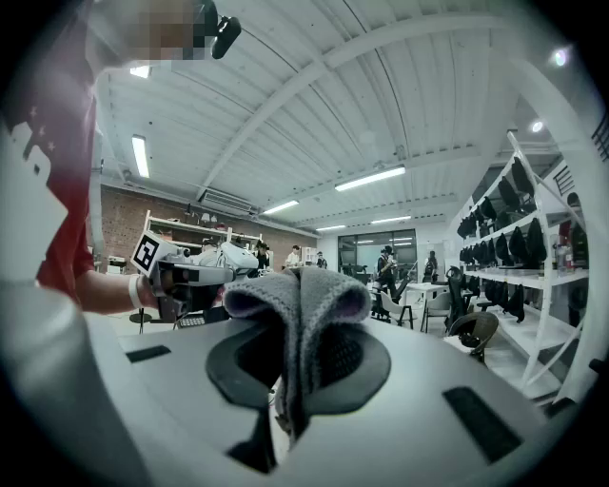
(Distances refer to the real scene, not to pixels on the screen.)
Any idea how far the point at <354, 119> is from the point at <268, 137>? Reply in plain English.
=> approx 1.20 m
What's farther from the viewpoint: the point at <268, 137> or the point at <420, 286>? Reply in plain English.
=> The point at <420, 286>, I'd say.
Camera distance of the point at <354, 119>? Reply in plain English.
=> Around 1.42 m.
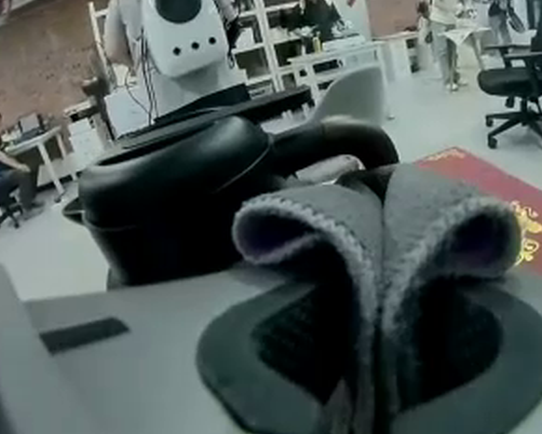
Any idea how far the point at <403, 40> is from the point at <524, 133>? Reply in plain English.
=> approx 3.04 m
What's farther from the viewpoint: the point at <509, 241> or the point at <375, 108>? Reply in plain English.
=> The point at <375, 108>, I'd say.
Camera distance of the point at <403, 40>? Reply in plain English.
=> Around 3.39 m.
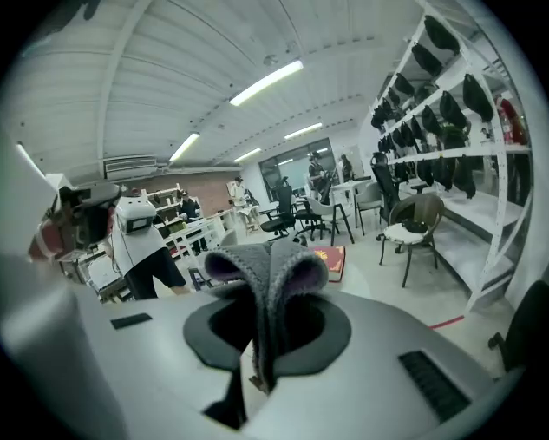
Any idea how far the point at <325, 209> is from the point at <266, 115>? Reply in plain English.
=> approx 2.90 m
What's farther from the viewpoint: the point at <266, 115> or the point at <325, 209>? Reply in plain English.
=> The point at <266, 115>, I'd say.
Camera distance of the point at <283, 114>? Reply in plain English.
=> Around 2.85 m.
